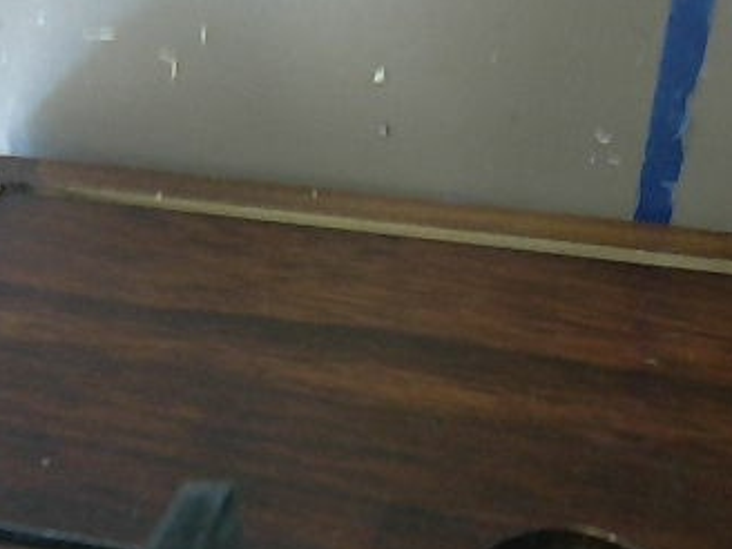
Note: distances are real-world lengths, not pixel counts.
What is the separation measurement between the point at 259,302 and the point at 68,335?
0.139ft

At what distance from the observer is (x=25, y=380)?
0.758 feet

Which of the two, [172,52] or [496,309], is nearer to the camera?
[496,309]

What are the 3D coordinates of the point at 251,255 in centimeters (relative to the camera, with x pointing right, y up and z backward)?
(-2.8, 0.5, -26.0)

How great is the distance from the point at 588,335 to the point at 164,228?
0.365ft

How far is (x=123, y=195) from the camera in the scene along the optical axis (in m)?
0.282

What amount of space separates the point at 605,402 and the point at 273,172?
0.371 ft

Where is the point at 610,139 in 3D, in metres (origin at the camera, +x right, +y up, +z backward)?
(0.059, 0.033, -0.247)

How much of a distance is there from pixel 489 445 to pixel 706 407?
46 millimetres

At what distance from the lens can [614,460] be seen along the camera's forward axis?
202mm

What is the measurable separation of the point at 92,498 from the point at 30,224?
0.316 ft

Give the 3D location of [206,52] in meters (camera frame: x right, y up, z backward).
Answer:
(-0.039, 0.055, -0.263)

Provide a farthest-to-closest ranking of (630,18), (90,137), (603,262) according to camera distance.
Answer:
1. (90,137)
2. (603,262)
3. (630,18)

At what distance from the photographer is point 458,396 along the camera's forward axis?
0.218m

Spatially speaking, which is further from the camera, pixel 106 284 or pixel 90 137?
pixel 90 137

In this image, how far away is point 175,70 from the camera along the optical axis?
0.269 meters

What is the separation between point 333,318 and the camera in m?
0.240

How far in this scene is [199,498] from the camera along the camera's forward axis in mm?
142

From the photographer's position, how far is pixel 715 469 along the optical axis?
0.650 feet

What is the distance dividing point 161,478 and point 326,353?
0.045 meters

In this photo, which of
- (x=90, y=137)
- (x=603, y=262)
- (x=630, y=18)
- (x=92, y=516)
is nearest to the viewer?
(x=92, y=516)

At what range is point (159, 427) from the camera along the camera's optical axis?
217mm

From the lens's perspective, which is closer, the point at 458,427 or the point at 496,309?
the point at 458,427
